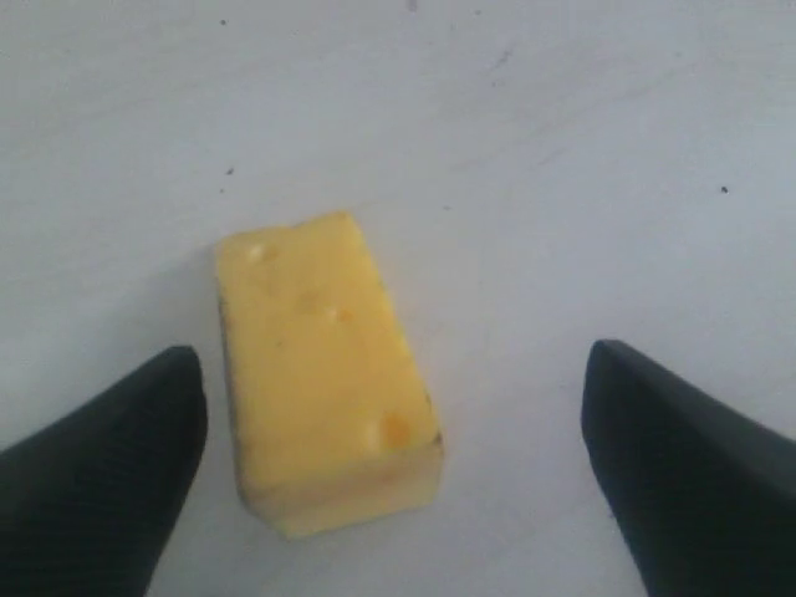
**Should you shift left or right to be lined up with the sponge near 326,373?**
left

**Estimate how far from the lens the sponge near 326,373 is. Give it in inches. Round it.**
roughly 4 inches

